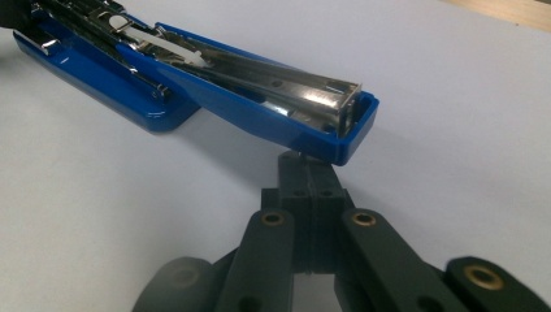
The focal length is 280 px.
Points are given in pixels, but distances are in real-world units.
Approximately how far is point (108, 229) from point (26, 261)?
2.9cm

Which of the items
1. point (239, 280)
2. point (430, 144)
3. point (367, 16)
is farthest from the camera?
point (367, 16)

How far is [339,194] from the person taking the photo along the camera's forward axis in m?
0.076

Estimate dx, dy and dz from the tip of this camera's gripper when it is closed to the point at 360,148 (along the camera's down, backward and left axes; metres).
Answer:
(-0.010, -0.023, -0.032)

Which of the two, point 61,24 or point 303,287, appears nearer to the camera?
point 303,287

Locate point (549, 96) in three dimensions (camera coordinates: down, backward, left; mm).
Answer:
(-33, -157, -153)

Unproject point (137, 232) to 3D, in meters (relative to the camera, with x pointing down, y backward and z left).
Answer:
(0.030, -0.110, 0.054)

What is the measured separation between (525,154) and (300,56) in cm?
12.7

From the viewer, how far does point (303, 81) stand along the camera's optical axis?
83 mm

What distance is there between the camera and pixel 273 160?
5.11 inches

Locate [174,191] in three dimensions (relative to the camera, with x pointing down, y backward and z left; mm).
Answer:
(16, -121, 43)

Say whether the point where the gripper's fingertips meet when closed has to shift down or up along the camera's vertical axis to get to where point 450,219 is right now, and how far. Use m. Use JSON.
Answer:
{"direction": "down", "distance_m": 0.020}

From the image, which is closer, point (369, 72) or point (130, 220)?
point (130, 220)

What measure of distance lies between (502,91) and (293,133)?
0.494 feet

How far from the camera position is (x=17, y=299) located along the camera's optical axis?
97mm

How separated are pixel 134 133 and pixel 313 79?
98 millimetres

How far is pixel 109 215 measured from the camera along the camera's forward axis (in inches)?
4.49

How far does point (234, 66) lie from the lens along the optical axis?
0.093 metres

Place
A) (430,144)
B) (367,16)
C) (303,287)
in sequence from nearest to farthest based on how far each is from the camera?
(303,287) < (430,144) < (367,16)

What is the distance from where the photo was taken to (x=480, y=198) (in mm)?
121

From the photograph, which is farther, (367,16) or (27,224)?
(367,16)

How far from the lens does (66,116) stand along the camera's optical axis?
143 millimetres

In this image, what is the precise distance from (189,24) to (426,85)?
157 mm

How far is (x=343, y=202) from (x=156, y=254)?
74mm

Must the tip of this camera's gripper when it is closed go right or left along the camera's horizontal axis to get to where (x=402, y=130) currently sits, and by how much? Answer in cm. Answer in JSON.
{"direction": "right", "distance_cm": 5.5}

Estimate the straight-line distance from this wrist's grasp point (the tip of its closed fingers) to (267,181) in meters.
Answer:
0.018

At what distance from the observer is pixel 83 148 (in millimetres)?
132
